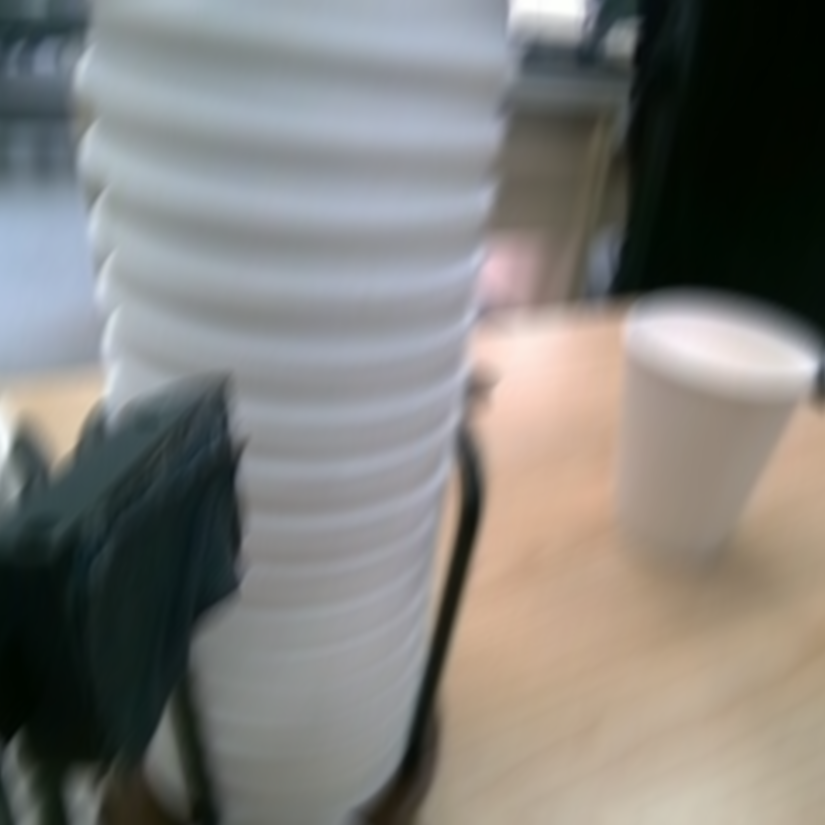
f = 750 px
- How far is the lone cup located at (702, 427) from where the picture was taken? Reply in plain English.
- 0.323 m.
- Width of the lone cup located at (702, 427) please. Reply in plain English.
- About 0.071 m, judging by the image.
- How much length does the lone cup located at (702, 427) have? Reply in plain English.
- 0.127 m, roughly.
